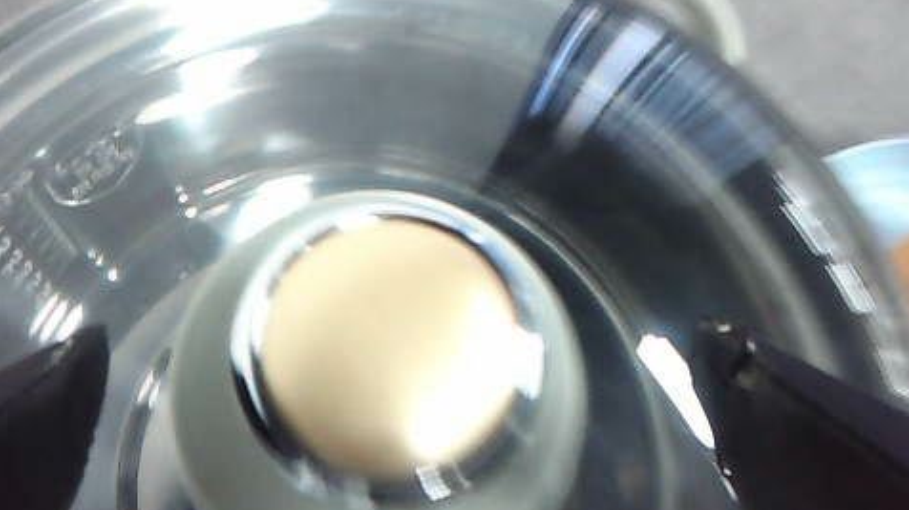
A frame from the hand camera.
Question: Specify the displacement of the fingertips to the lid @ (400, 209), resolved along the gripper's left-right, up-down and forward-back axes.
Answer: left 0.1cm, then up 1.6cm, then forward 1.6cm

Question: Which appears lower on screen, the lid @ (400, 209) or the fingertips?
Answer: the fingertips

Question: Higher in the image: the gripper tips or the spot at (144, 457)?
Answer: the gripper tips

